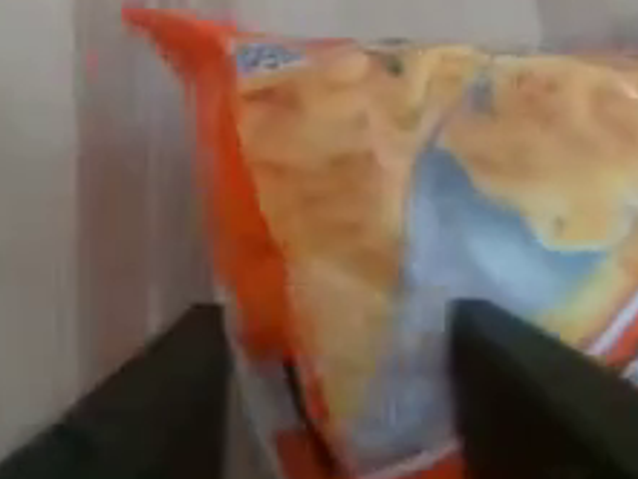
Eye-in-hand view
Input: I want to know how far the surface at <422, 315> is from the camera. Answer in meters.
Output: 0.101 m.
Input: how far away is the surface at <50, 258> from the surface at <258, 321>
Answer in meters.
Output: 0.032 m.
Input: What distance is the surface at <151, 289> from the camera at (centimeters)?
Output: 12.2 cm.
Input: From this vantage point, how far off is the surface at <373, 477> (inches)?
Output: 4.0 in.
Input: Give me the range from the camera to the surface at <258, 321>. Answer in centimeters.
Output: 10.1 cm.
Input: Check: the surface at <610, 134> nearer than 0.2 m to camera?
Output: Yes.
